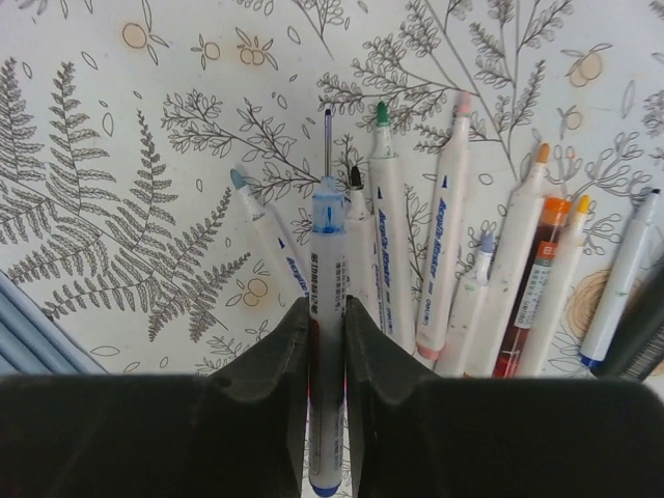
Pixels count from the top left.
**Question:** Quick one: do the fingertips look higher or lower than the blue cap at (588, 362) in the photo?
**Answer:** higher

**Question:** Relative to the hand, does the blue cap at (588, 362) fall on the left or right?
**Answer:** right

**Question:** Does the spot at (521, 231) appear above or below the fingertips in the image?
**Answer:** above

